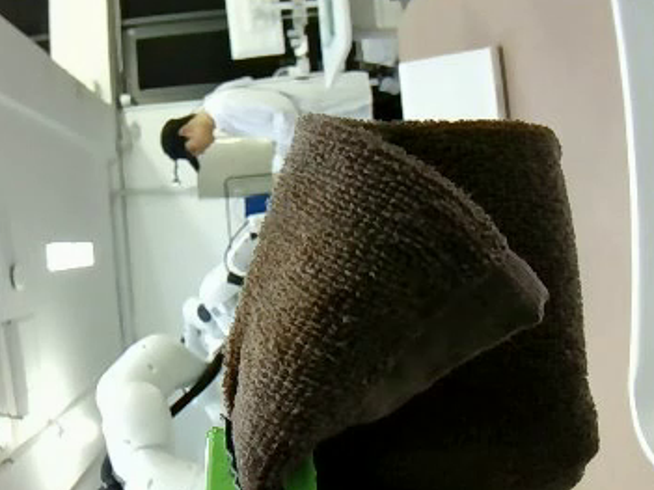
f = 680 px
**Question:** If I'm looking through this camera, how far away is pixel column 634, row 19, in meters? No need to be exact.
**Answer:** 0.37m.

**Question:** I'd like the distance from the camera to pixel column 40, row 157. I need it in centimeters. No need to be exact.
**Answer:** 416cm.

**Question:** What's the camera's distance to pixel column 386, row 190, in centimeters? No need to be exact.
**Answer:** 13cm.

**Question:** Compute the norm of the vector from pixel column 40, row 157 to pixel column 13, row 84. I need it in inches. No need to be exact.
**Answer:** 22in.

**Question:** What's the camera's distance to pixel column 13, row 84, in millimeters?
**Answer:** 3804mm.

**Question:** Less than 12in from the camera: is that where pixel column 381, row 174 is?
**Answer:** Yes.

